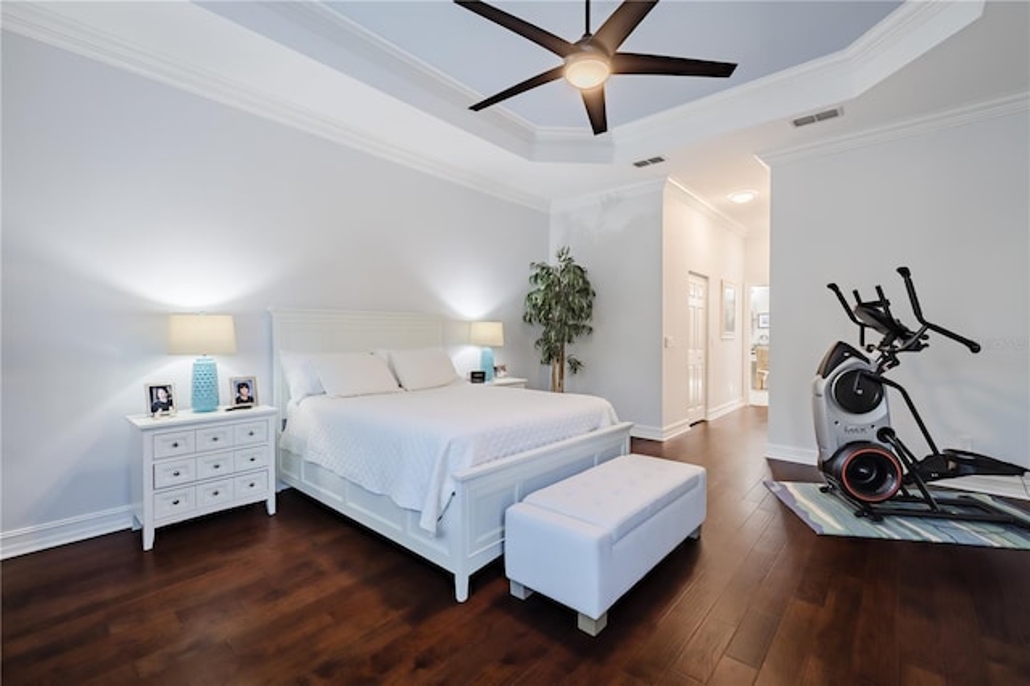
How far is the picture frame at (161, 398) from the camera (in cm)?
288.9
